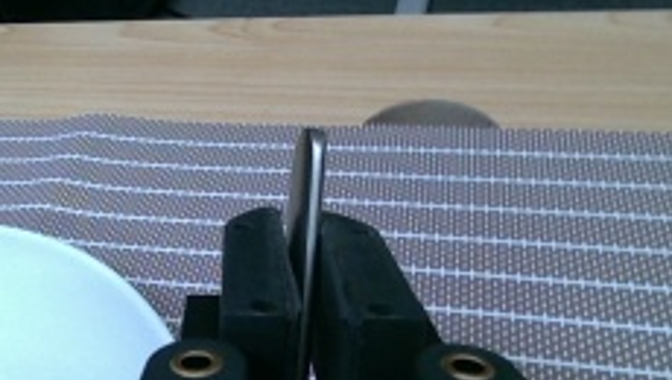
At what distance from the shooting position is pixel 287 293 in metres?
0.08

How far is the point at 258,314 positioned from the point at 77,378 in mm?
102

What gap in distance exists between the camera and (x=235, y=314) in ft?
0.24

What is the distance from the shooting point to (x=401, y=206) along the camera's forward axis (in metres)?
0.20

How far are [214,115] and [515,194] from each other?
113 millimetres

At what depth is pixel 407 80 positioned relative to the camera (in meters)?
0.25

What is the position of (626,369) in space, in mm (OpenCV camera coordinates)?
(68, 43, 159)

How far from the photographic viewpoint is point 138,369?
0.15m

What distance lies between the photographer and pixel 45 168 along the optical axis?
228 mm

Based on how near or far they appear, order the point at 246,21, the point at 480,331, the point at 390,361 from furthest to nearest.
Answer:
the point at 246,21
the point at 480,331
the point at 390,361

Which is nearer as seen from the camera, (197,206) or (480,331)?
(480,331)

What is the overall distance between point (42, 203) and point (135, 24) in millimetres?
122

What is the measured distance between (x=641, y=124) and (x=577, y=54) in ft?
0.14

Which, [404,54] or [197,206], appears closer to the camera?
[197,206]

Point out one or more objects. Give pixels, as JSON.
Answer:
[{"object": "thin metal utensil", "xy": [305, 179]}]

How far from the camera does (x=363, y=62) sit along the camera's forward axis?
0.860 ft

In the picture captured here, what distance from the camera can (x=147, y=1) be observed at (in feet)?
4.89

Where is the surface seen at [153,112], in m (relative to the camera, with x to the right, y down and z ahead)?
(-0.074, -0.031, 0.249)
